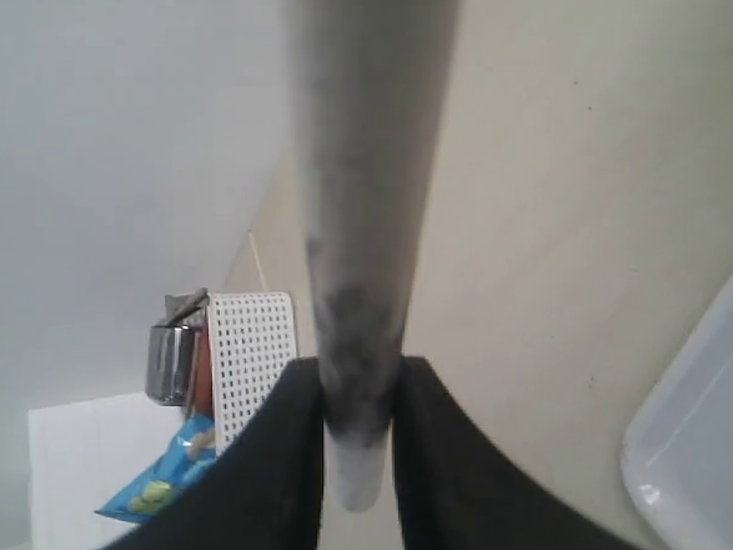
Q1. Give a pixel on a white perforated basket, and its distance along the optical axis in m. Write "none" for anything that's not in the picture.
A1. [251, 353], 0.607 m

Q2. Looking at this photo, would you say the blue snack bag at [161, 485] is nearer to the camera than pixel [125, 408]? Write "none" for anything that's not in the picture.
A2. Yep.

